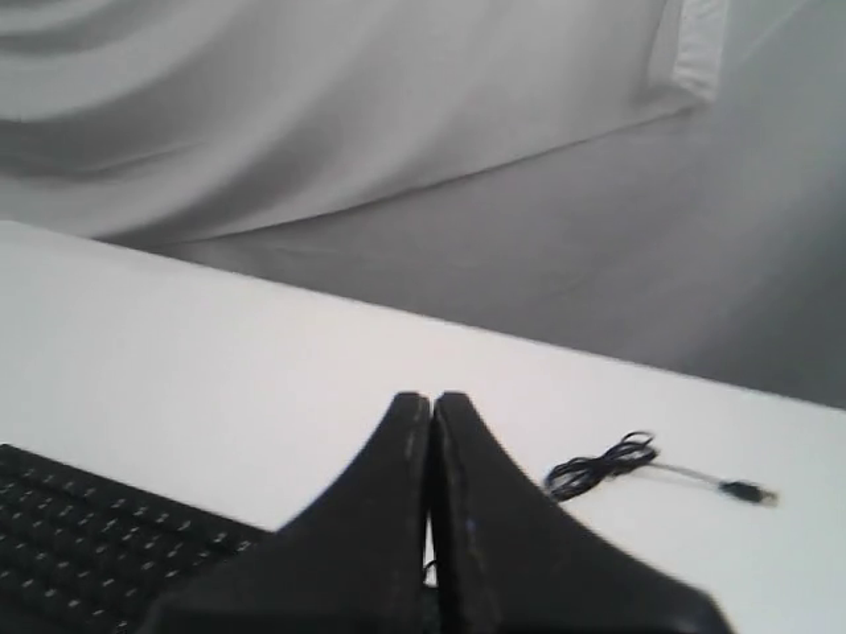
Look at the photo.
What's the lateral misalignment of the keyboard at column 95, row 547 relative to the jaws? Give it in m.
left by 0.213
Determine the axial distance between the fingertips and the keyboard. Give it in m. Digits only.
0.248
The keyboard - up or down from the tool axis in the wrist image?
down
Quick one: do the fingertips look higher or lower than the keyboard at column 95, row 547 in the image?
higher
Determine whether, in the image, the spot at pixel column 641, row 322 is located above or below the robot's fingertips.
above
